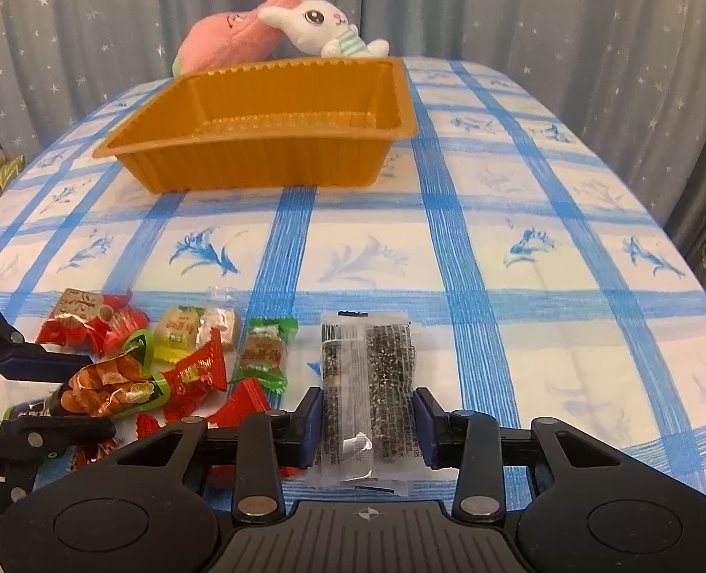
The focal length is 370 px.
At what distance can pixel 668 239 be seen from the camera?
26.2 centimetres

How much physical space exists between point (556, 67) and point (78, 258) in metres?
0.935

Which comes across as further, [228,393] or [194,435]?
[228,393]

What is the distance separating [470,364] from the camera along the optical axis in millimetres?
188

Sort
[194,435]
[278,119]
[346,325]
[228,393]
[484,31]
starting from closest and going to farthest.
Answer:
[194,435] → [346,325] → [228,393] → [278,119] → [484,31]

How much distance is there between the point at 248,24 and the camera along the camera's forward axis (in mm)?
467

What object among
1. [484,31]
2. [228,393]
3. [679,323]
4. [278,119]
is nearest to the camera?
[228,393]

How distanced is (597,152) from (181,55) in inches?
42.00

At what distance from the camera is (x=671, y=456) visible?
0.135m

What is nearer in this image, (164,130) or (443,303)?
(443,303)

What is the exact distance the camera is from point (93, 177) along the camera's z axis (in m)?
0.360

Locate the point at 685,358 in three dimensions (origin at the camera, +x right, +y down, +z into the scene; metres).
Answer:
(0.221, 0.045, 0.176)

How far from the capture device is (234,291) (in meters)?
0.229

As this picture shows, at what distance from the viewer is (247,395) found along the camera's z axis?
0.528ft

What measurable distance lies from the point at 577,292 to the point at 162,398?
254mm

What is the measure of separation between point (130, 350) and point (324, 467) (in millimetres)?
122

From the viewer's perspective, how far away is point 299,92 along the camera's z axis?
398 mm

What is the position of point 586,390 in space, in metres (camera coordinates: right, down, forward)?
(0.126, 0.055, 0.171)

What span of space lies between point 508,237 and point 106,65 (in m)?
0.971

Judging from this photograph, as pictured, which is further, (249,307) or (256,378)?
(249,307)

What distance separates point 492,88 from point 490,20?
11.75 inches

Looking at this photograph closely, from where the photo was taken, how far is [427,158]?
0.344 meters

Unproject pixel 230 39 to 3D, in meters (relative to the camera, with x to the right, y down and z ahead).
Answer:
(-0.190, -0.378, 0.468)
